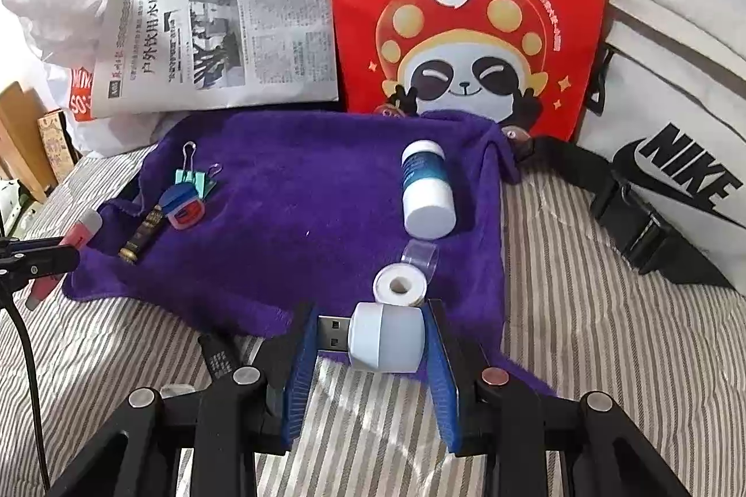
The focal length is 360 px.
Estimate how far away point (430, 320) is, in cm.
10.6
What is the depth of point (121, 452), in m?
0.05
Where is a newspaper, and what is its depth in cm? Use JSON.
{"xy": [221, 18], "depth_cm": 28.8}
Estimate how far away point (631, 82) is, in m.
0.22
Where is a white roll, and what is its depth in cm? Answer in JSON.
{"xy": [400, 283], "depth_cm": 20.1}
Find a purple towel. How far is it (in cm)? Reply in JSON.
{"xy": [301, 220], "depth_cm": 27.7}
